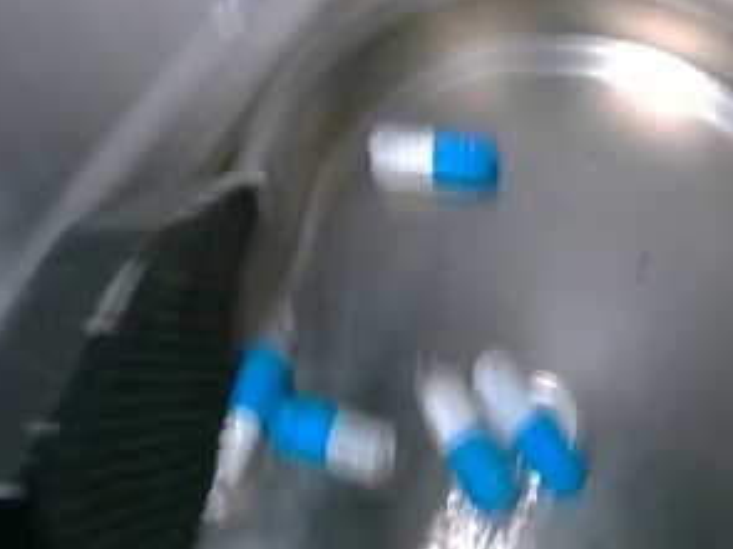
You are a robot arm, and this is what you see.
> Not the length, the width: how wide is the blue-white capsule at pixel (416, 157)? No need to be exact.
1 centimeter
